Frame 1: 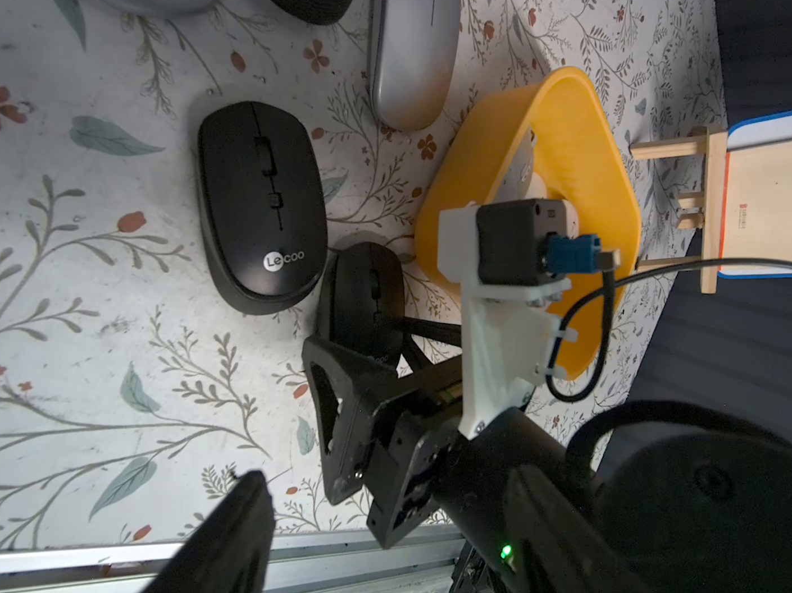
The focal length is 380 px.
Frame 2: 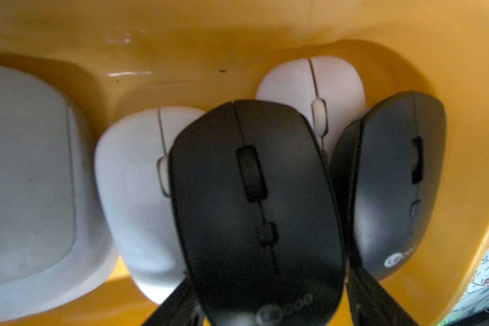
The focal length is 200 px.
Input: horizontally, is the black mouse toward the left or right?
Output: Right
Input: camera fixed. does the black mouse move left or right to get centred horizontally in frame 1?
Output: Right
